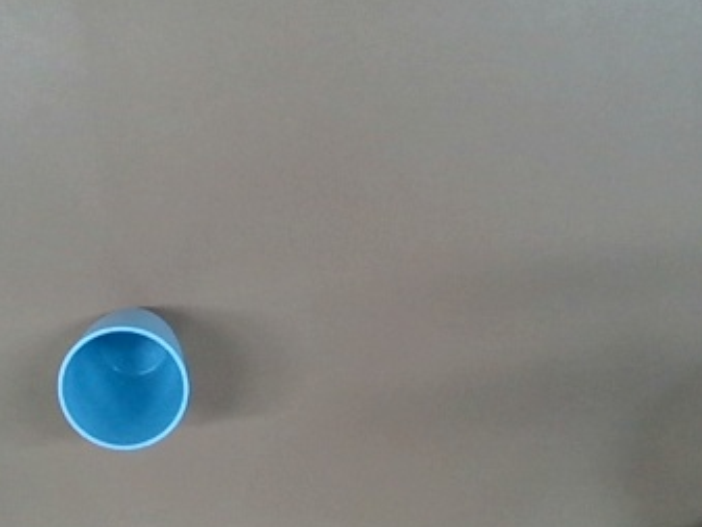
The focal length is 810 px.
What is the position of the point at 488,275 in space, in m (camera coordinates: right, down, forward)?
(0.097, 0.010, 0.601)

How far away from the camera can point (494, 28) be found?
569mm

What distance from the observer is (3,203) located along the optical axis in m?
0.543

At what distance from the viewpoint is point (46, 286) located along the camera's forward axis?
55.8 centimetres

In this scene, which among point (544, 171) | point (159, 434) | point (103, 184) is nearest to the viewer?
point (159, 434)

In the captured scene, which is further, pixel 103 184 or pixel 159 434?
pixel 103 184

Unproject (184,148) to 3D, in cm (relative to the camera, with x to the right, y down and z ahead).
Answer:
(-11.6, -7.9, 55.4)

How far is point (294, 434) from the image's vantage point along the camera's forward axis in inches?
23.77

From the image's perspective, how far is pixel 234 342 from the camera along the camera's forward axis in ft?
1.918

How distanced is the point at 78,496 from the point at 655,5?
0.539 meters

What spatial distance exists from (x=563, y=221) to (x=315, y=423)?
230 mm

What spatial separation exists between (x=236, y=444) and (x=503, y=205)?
26.1 centimetres

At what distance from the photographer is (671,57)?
58.9cm

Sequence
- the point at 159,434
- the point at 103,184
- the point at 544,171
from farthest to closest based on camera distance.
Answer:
the point at 544,171, the point at 103,184, the point at 159,434

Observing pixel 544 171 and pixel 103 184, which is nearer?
pixel 103 184

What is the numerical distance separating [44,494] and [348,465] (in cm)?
23.6

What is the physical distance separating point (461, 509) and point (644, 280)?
0.218m

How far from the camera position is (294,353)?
0.592 metres

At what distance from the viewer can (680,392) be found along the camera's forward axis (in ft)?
2.092

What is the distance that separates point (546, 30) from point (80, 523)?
49.3 centimetres

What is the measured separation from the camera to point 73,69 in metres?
0.535

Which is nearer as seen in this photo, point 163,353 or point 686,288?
point 163,353

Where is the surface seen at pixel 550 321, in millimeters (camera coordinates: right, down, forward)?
(144, 44, 614)
